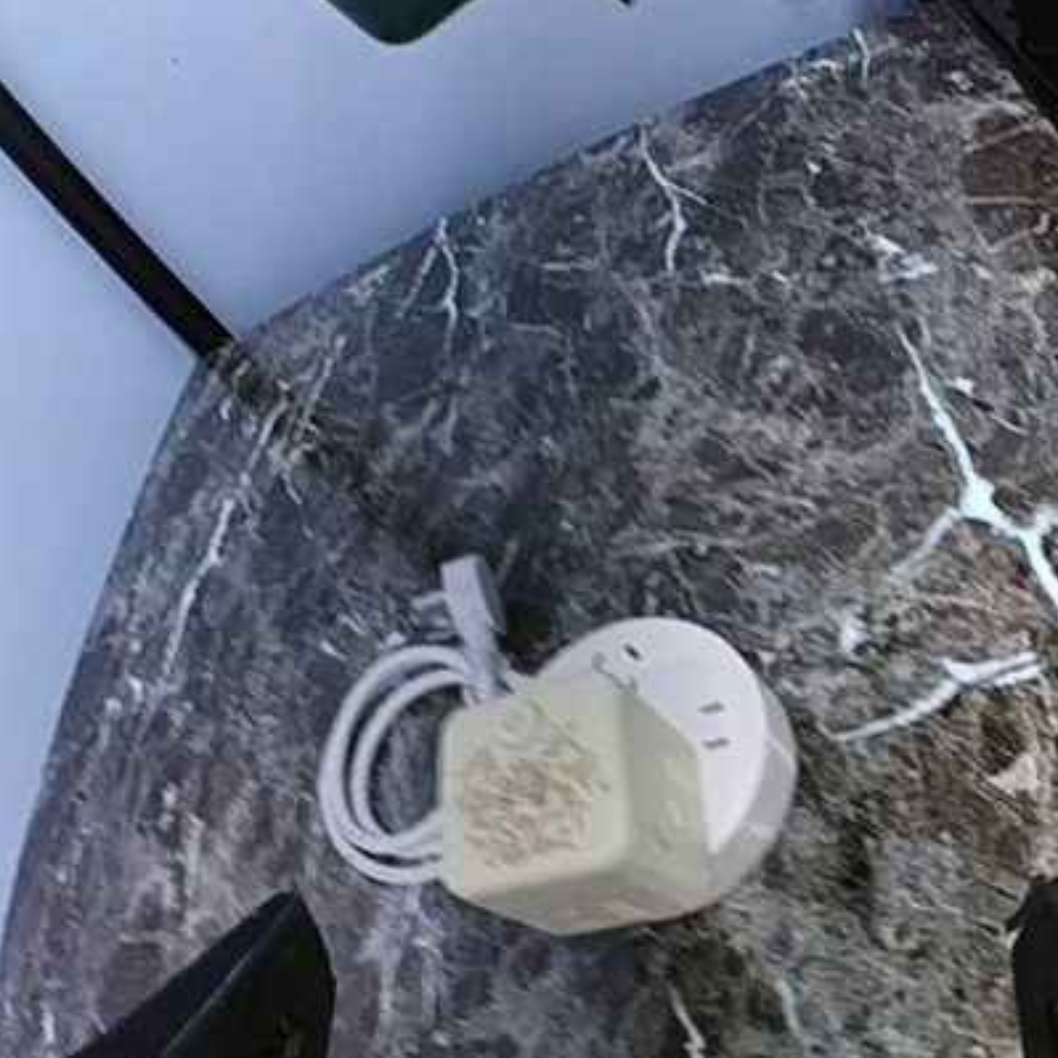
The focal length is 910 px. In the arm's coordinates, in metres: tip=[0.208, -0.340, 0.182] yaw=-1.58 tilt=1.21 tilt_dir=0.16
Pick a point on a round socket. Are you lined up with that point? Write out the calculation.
Round socket: pixel (717, 754)
Spot straight below the gripper: (944, 1048)
Offset right in the picture ≈ -0.052 m
Offset up in the picture ≈ 0.096 m
Picture right, in the arm's axes = (cos(yaw), sin(yaw)) = (cos(-1.58), sin(-1.58)) = (-0.009, -1.000)
Picture up, in the arm's axes = (-sin(yaw), cos(yaw)) = (1.000, -0.009)
Move = offset right × picture right + offset up × picture up = -0.052 × (-0.009, -1.000) + 0.096 × (1.000, -0.009) = (0.096, 0.051) m
Target = tip + move = (0.208, -0.340) + (0.096, 0.051) = (0.304, -0.289) m
Length of the move = √(0.096² + 0.051²) = 0.109 m
Lined up (within 0.02 m)? 0.109 ≥ 0.02, so no
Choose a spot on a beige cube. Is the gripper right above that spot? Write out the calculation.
Beige cube: pixel (539, 810)
Spot straight below the gripper: (944, 1048)
Offset right in the picture ≈ -0.078 m
Offset up in the picture ≈ 0.061 m
Picture right, in the arm's axes = (cos(yaw), sin(yaw)) = (cos(-1.58), sin(-1.58)) = (-0.009, -1.000)
Picture up, in the arm's axes = (-sin(yaw), cos(yaw)) = (1.000, -0.009)
Move = offset right × picture right + offset up × picture up = -0.078 × (-0.009, -1.000) + 0.061 × (1.000, -0.009) = (0.062, 0.077) m
Target = tip + move = (0.208, -0.340) + (0.062, 0.077) = (0.270, -0.263) m
Length of the move = √(0.062² + 0.077²) = 0.099 m
Lined up (within 0.02 m)? 0.099 ≥ 0.02, so no
